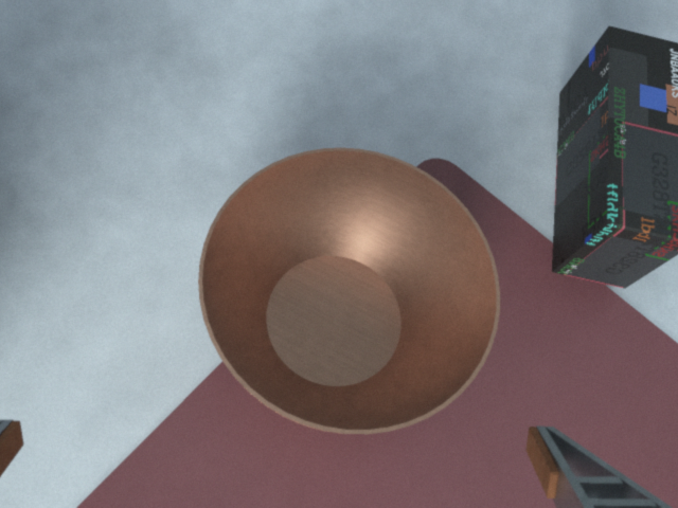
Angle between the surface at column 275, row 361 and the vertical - 41 deg
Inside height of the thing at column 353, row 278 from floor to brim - 4 centimeters
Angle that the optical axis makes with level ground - 65 deg
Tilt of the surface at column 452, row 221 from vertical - 16 deg
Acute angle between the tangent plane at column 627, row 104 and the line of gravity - 90 deg
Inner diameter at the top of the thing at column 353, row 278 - 9 centimeters
